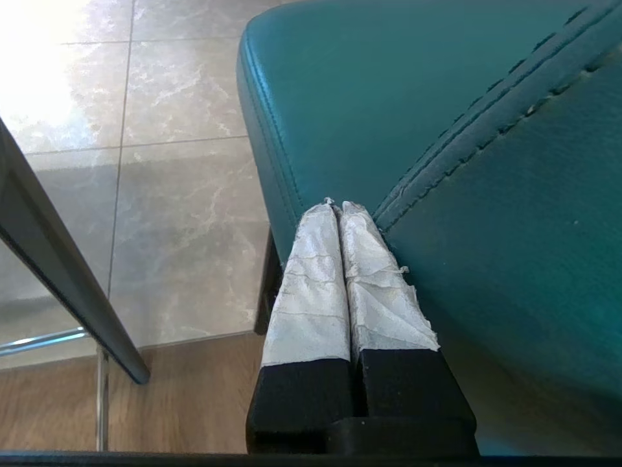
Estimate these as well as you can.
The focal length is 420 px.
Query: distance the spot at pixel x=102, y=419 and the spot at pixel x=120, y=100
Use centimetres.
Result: 96 centimetres.
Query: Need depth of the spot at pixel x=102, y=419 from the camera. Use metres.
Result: 0.69 metres.
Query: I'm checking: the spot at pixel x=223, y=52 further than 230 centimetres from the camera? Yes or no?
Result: No.
